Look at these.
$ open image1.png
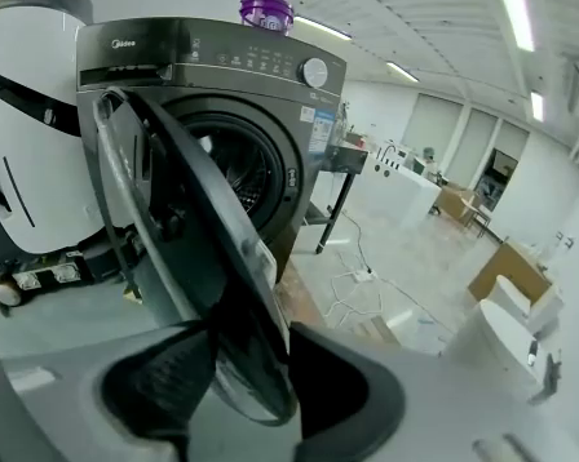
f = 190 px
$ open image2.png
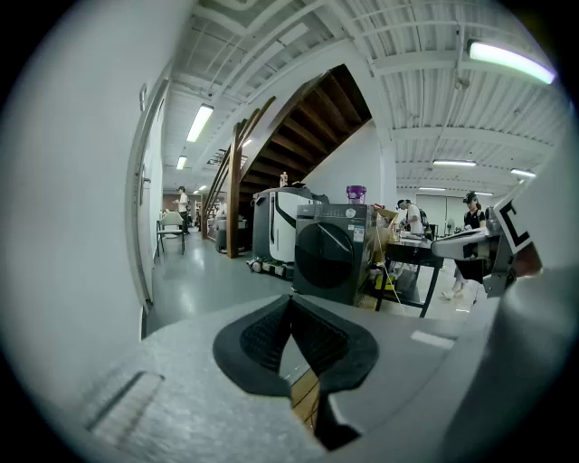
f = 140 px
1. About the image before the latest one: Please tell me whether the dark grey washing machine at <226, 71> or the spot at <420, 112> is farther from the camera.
spot at <420, 112>
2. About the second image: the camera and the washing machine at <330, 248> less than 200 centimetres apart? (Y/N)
Y
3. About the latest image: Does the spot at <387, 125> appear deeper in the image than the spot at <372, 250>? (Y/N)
Y
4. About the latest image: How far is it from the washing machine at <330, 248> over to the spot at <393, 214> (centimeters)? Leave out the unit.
118.2
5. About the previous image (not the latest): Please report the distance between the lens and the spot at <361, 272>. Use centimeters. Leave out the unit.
150.5
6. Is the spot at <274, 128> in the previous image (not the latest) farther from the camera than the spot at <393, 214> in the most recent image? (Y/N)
N
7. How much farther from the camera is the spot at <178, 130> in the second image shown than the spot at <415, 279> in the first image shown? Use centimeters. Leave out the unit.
37.9
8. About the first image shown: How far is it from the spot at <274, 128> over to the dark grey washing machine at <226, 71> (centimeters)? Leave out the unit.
15.8
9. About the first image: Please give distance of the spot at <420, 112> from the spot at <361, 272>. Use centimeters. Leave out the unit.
521.9
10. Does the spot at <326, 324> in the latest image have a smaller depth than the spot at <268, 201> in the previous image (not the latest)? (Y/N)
Y
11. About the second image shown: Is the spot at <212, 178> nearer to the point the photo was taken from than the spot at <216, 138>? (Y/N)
N
